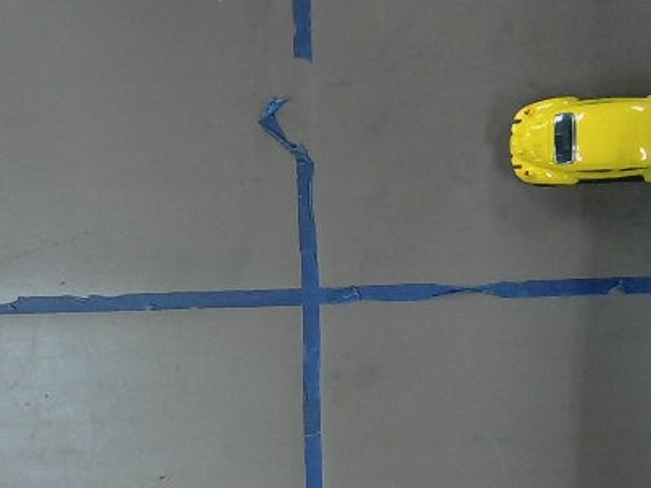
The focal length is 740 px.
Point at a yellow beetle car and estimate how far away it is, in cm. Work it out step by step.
Pixel: (569, 140)
Edge pixels: (609, 99), (612, 180)
Size in pixels = √((612 − 609)² + (180 − 99)²) = 81 px
True size ≈ 4.2 cm
Depth = focal length × true size ÷ size in pixels = 740 × 4.2 ÷ 81 = 38.4 cm
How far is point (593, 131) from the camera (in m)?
0.389
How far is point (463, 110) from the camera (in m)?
0.423
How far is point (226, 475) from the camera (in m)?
0.461
